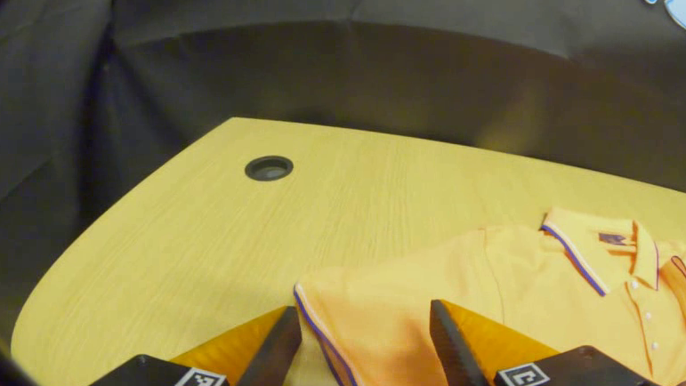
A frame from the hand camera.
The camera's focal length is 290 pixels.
I need to know: is the table at 195,229 nearer the camera than point 418,149 is? Not visible? Then just say can't see it. Answer: Yes
Could you estimate how far the shirt at 506,273 is from the camera (centimeters)? Not visible? Then just say can't see it. Answer: Around 19.6 centimeters
Depth reading at point 322,195 (centimeters)? Answer: Around 26.8 centimeters
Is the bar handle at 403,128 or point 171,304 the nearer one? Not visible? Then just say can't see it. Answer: can't see it
